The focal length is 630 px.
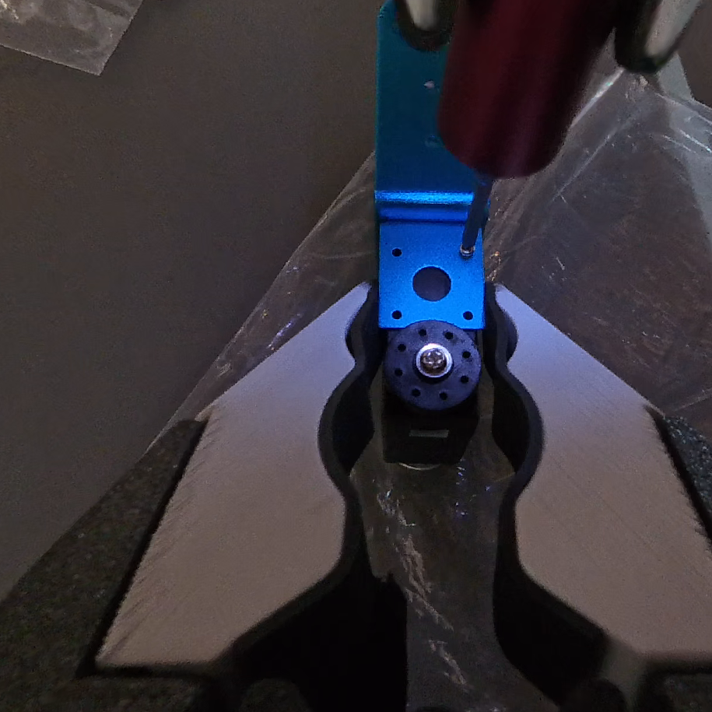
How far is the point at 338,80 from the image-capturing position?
0.222 metres

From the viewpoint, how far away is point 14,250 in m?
0.198

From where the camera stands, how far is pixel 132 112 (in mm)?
218

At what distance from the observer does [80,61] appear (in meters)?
0.226

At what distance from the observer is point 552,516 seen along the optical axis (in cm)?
7.6

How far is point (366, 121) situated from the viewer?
215 mm

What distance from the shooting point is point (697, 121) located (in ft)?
0.691

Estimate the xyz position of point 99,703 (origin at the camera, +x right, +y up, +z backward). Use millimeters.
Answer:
(-23, -33, -63)

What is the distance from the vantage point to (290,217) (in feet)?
0.655

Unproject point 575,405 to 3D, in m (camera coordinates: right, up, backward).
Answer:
(0.035, -0.008, -0.093)

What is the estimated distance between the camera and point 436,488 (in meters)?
0.164
